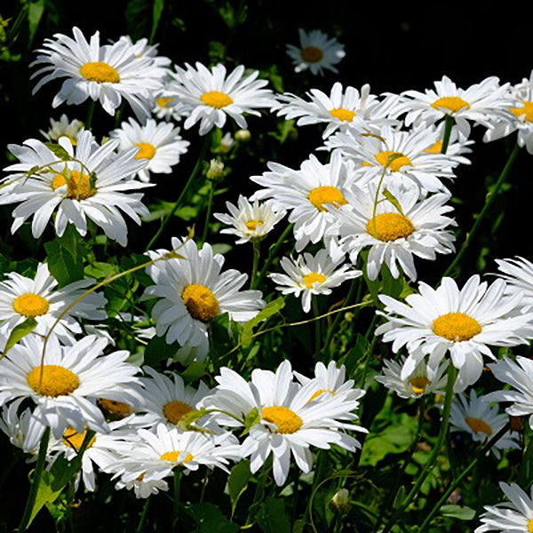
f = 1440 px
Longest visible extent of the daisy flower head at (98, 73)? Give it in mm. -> 75
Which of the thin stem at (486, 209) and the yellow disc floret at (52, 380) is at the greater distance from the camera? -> thin stem
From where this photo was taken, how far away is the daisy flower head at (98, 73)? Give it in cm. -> 85.2
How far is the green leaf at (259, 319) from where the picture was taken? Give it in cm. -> 74.5
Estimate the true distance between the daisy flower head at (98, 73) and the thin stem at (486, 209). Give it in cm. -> 24.2
